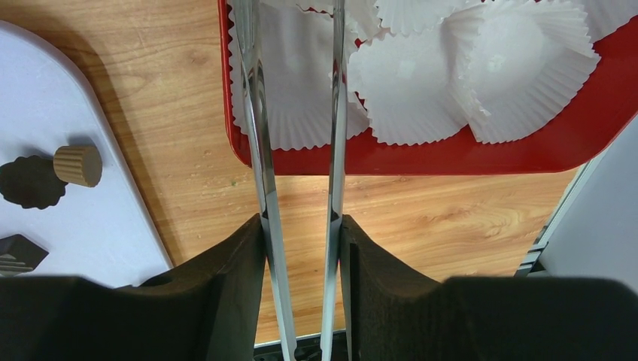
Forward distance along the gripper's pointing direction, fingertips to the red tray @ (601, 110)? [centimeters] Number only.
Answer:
4.8
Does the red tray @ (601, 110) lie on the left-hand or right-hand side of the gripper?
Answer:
right
